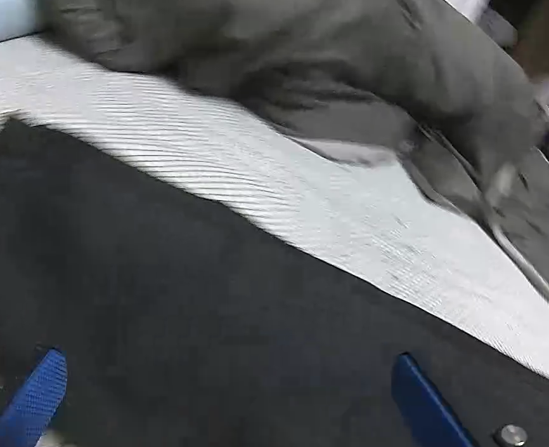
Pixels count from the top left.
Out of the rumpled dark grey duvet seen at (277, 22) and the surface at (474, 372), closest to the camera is the surface at (474, 372).
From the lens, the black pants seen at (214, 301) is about 263 millimetres away.
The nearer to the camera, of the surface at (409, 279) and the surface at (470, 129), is the surface at (409, 279).
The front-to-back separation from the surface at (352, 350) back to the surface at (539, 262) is 433 millimetres.
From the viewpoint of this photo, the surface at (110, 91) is 448 millimetres away.
